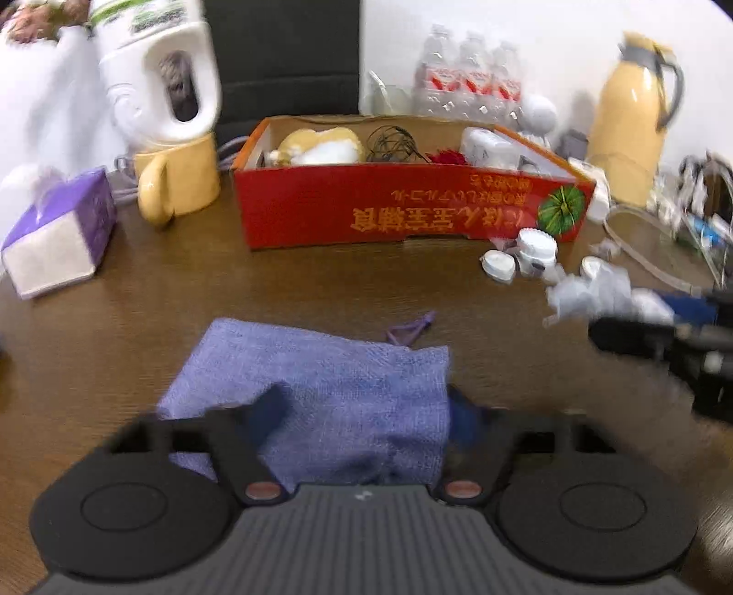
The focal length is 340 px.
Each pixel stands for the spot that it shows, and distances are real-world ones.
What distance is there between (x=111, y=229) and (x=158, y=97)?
148mm

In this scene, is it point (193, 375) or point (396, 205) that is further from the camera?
point (396, 205)

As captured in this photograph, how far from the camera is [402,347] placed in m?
0.184

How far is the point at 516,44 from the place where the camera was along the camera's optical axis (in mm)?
443

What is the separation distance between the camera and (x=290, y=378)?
16.8 centimetres

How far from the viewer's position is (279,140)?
0.398m

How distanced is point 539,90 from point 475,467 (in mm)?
712

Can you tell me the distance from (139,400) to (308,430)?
101mm

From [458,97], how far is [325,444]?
557 millimetres

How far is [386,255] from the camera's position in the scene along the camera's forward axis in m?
0.266

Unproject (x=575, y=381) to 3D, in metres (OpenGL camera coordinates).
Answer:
(0.128, -0.046, -0.177)

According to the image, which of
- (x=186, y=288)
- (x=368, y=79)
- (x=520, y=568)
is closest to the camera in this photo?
(x=520, y=568)

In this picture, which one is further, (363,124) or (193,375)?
(363,124)

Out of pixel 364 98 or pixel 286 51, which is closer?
pixel 286 51

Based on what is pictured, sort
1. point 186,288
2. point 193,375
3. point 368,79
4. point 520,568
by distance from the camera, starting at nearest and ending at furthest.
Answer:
point 520,568, point 193,375, point 186,288, point 368,79

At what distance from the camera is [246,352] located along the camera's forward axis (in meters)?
0.179

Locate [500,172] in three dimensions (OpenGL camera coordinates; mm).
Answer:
(108, 107, -245)

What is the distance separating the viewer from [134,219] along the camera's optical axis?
31.7 centimetres

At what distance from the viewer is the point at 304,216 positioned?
25.1 centimetres

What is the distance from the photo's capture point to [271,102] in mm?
406

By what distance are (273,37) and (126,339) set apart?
41.8 centimetres

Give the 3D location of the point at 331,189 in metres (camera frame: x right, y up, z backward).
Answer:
(-0.024, 0.085, -0.237)

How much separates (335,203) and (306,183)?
28mm
